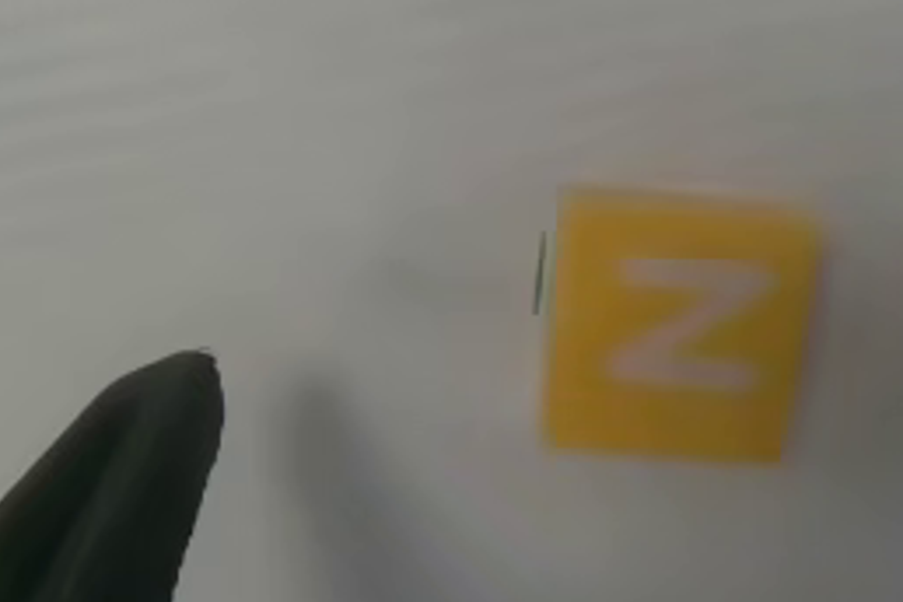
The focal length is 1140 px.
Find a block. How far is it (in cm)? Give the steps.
Location: (684, 271)
Endpoints: (547, 316), (805, 337)
Size in the image = √((805 − 547)² + (337 − 316)²) = 259 px
Physical size ≈ 3.0 cm
Depth = focal length × physical size / size in the image = 1140 × 3.0 / 259 = 13.2 cm
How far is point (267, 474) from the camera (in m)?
0.151
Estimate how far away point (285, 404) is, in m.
0.148
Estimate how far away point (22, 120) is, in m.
0.135
